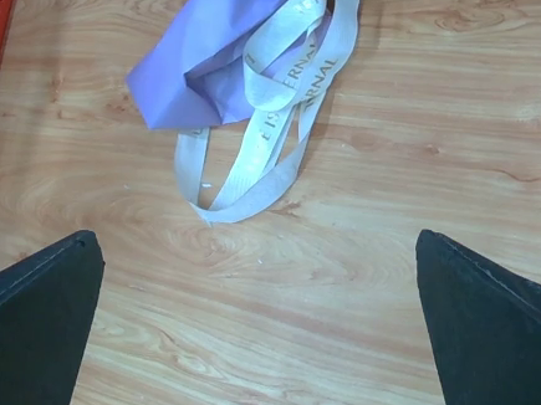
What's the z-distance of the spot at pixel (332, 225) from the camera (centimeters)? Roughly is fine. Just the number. 39
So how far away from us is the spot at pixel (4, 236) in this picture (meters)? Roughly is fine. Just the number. 0.51
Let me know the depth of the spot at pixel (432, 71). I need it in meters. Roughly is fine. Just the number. 0.38
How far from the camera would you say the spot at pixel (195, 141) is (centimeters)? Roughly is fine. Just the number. 44
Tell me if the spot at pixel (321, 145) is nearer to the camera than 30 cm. No.
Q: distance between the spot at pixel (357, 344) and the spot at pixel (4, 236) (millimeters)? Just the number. 349
